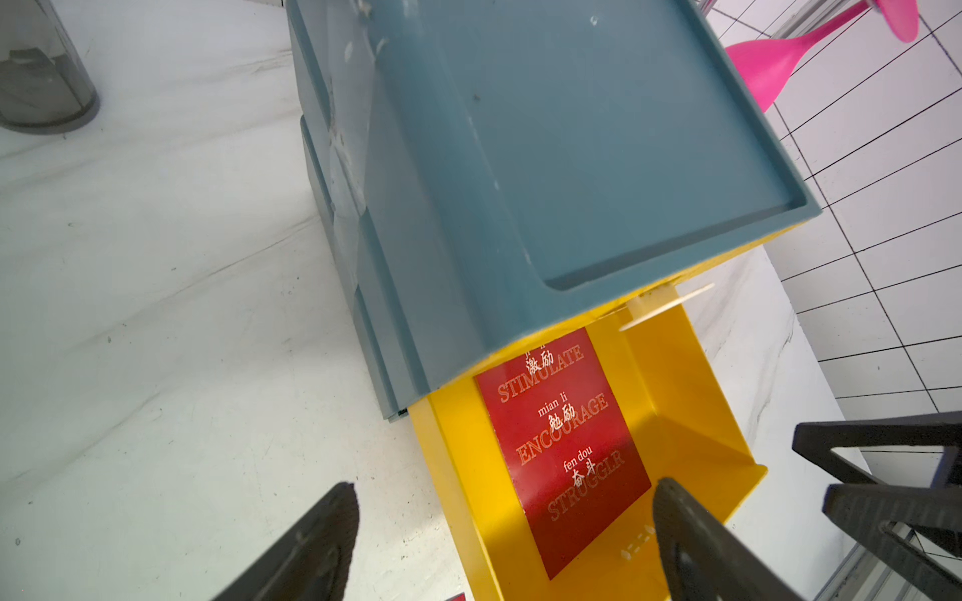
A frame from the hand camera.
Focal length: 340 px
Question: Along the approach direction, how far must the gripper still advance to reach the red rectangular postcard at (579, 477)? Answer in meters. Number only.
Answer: 0.087

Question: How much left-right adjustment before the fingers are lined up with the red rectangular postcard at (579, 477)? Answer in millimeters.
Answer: right by 54

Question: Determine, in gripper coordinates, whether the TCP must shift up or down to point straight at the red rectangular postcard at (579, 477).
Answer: down

